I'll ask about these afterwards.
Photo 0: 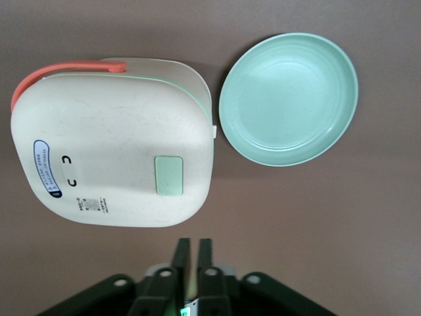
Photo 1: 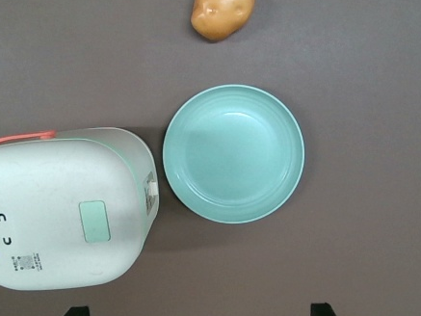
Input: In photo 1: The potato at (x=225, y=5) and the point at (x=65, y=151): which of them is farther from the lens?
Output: The potato at (x=225, y=5).
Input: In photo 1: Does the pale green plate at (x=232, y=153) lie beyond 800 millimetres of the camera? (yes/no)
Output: No.
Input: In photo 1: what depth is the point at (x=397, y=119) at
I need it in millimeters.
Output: About 529 millimetres.
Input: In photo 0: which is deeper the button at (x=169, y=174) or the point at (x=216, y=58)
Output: The point at (x=216, y=58).
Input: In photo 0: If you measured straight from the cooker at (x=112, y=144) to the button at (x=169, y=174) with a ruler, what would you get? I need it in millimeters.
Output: About 57 millimetres.
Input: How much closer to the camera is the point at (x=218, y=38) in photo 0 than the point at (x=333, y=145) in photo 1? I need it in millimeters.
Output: 190 millimetres.
